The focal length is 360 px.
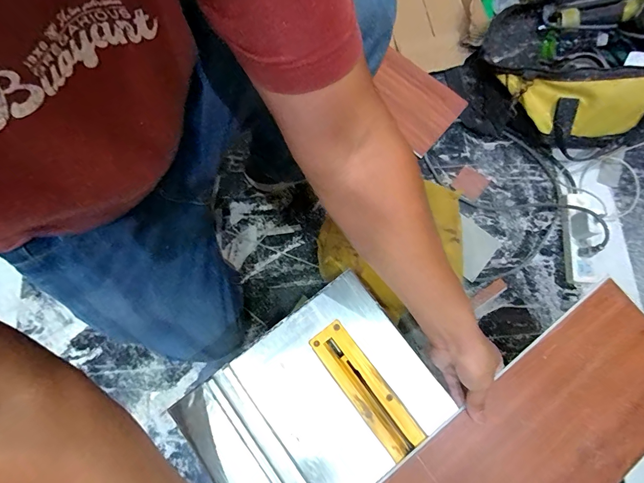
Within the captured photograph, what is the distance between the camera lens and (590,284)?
719mm

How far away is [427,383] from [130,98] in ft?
1.456

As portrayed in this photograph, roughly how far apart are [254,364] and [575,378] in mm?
425

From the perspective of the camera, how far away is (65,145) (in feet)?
0.903

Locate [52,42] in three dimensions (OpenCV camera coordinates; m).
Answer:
(-0.149, -0.112, 0.220)

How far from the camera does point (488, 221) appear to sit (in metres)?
0.786

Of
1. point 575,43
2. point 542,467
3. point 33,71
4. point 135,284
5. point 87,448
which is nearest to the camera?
point 33,71

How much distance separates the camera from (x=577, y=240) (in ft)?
2.364

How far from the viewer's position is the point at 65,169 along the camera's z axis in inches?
11.31

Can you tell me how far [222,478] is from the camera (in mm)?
467

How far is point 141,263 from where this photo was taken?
0.542m

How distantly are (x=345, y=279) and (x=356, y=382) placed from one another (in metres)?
0.136

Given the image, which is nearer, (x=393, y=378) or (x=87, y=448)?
(x=87, y=448)

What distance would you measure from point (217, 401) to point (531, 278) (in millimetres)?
667

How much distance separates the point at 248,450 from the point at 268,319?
327mm

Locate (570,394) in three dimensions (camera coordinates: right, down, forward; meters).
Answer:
(0.326, 0.200, 0.441)

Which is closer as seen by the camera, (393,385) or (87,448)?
(87,448)

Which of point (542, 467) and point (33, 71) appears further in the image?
point (542, 467)

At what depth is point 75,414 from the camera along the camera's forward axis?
35.3 centimetres

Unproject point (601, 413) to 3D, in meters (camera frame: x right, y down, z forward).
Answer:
(0.366, 0.224, 0.435)

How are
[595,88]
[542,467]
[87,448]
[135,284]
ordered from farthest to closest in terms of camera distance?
[595,88] → [135,284] → [542,467] → [87,448]

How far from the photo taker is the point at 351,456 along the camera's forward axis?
456mm

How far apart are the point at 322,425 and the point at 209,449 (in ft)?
0.471
